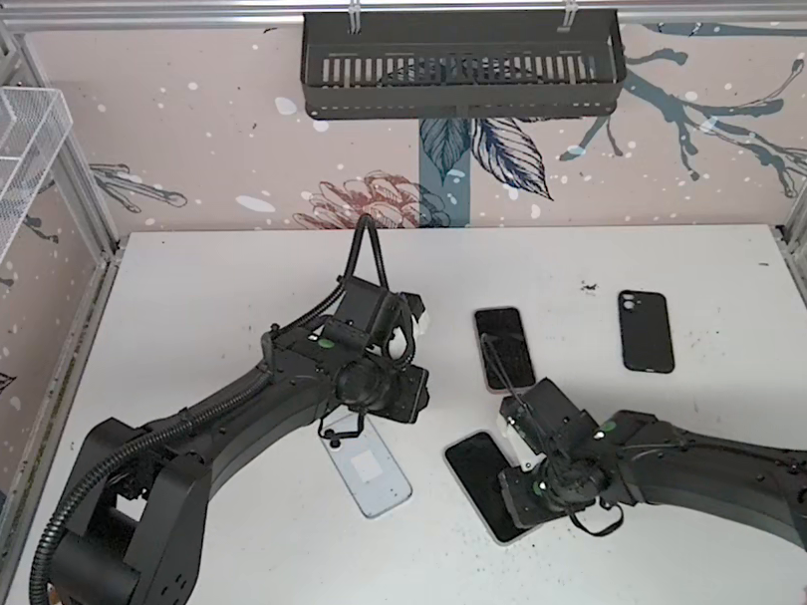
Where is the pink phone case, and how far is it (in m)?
(507, 361), 1.078 m
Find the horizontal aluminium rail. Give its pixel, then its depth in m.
(527, 4), 0.986 m
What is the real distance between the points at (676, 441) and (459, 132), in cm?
65.7
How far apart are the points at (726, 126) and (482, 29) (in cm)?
43.3
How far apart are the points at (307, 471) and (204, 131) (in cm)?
55.3
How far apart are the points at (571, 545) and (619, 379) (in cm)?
26.8
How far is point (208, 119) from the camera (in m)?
1.108
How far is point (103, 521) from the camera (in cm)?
50.0
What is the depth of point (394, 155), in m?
1.152
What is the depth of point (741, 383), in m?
1.048
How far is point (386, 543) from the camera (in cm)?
90.5
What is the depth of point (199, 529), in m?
0.500
